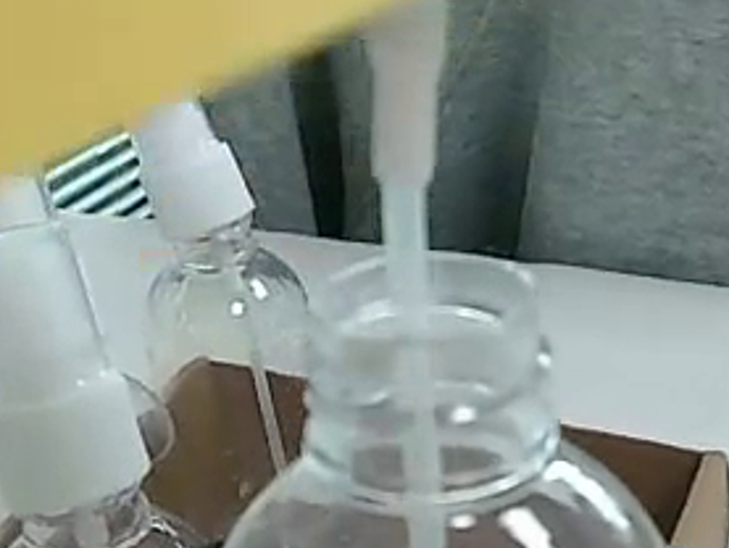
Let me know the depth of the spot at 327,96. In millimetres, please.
578 millimetres, roughly.
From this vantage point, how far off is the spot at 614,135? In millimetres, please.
About 471 millimetres from the camera.
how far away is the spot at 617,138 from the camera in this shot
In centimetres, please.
Around 47 centimetres.
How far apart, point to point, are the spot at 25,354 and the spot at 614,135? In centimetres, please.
approx 33 centimetres
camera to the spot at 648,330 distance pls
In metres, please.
Roughly 0.42 metres.
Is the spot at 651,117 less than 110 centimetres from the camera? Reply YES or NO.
YES
